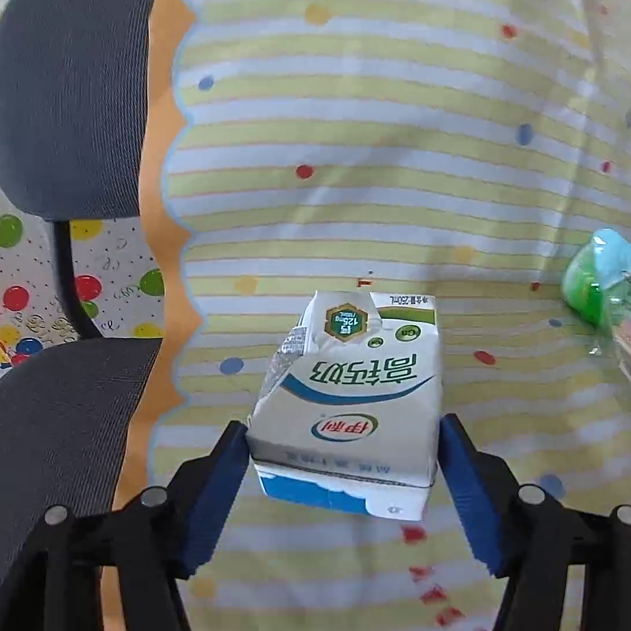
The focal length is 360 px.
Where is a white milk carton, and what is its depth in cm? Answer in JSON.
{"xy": [343, 422], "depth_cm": 11.7}
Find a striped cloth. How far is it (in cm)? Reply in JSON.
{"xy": [431, 120], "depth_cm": 17.2}
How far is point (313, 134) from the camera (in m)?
0.170
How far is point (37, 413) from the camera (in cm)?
16.4
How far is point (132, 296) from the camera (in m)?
0.420
